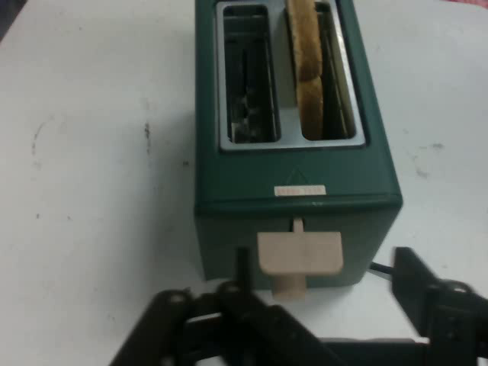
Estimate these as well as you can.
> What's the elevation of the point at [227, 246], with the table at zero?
0.109 m
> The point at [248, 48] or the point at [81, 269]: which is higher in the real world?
the point at [248, 48]
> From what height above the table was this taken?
0.401 m
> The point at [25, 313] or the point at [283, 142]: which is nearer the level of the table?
the point at [25, 313]
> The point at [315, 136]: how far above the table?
0.144 m
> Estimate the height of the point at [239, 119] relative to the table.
0.063 m
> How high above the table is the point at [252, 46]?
0.126 m
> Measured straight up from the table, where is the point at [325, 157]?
0.163 m
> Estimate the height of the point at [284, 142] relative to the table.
0.163 m
